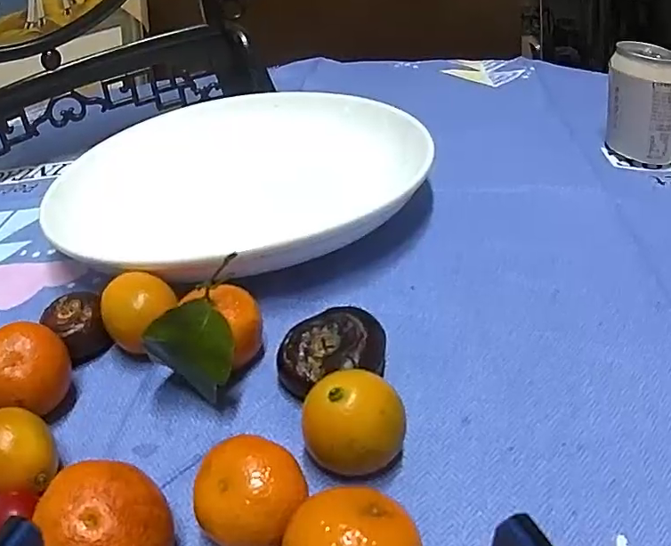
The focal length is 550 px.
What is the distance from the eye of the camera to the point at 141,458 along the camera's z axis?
0.196m

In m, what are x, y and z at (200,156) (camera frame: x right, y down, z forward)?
(-0.103, -0.093, 0.414)

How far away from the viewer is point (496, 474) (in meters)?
0.180

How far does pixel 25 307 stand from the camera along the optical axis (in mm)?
287

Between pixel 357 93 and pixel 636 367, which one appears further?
pixel 357 93

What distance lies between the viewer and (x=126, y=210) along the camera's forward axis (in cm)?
35.7

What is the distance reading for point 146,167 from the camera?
402mm

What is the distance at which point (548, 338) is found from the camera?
0.235 meters

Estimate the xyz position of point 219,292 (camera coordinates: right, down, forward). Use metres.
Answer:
(-0.049, 0.008, 0.226)

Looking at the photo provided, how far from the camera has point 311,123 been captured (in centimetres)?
42.2

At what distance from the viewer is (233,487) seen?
0.153 m

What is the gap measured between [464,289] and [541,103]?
0.311 meters

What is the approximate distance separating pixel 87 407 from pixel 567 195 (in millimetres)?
314

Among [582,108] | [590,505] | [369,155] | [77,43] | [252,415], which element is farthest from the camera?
[77,43]

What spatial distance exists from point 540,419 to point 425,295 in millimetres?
89

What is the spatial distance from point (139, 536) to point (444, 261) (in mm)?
208

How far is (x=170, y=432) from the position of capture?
0.206 m

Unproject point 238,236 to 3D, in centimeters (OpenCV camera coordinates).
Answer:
(-5.6, -2.2, 31.2)

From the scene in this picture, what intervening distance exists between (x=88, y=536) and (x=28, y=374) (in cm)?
9.5

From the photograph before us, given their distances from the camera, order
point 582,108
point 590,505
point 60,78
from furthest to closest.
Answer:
point 582,108 → point 60,78 → point 590,505

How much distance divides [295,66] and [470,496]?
57.0 cm

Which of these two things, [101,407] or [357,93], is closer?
[101,407]

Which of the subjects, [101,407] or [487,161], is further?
[487,161]
